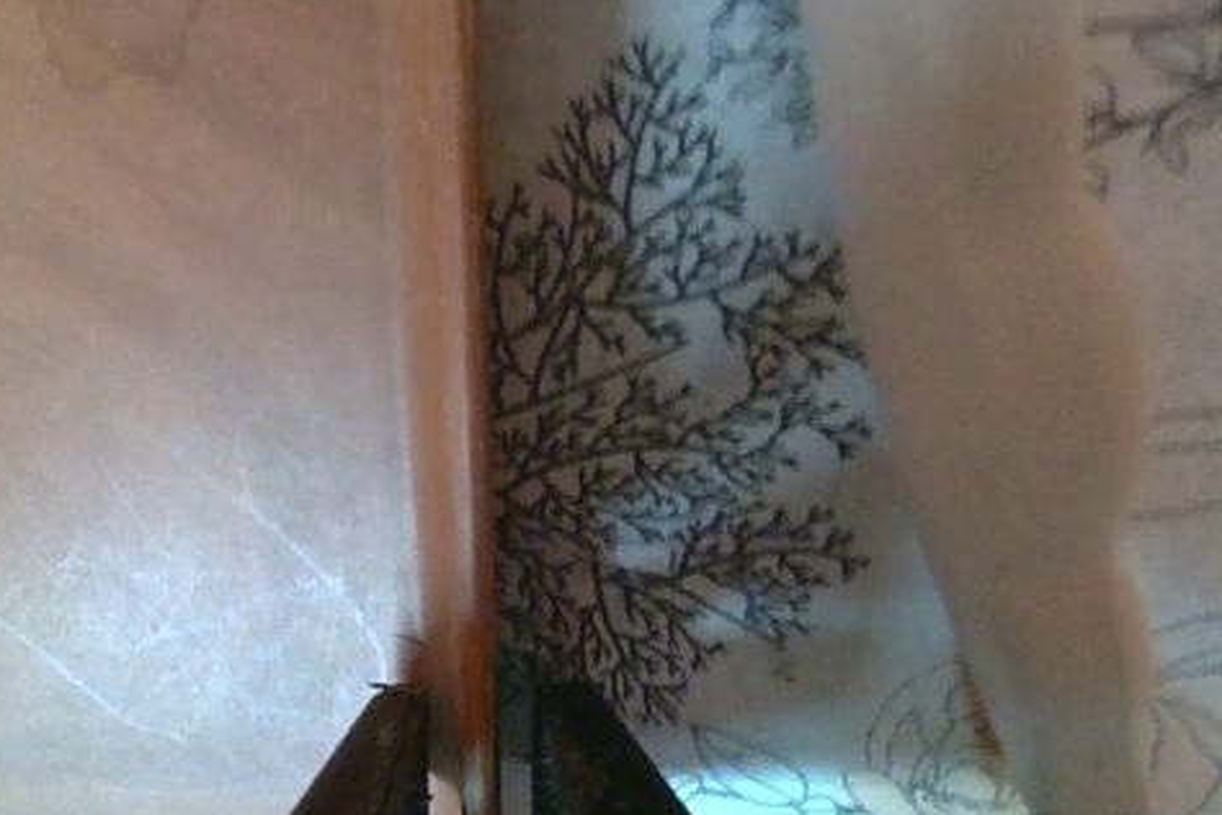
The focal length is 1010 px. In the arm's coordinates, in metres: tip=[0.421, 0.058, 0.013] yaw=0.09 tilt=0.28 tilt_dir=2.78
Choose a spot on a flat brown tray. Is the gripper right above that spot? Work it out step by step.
Flat brown tray: at (465, 548)
Where the gripper would land: (483, 735)
Offset right in the picture ≈ -0.002 m
Offset up in the picture ≈ 0.020 m
Picture right, in the arm's axes = (cos(yaw), sin(yaw)) = (cos(0.09), sin(0.09)) = (0.996, 0.090)
Picture up, in the arm's axes = (-sin(yaw), cos(yaw)) = (-0.090, 0.996)
Move = offset right · picture right + offset up · picture up = -0.002 · (0.996, 0.090) + 0.020 · (-0.090, 0.996) = (-0.004, 0.020) m
New position = tip + move = (0.421, 0.058) + (-0.004, 0.020) = (0.417, 0.078) m
Distance to move = √((-0.004)² + 0.020²) = 0.02040 m
Lined up (within 0.02 m)? 0.02040 ≥ 0.02, so no
